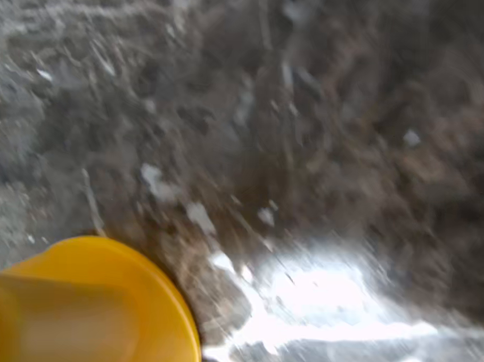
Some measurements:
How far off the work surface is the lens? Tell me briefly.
It's 4.9 inches up.
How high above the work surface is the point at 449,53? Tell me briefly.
It's 0.0 inches up.
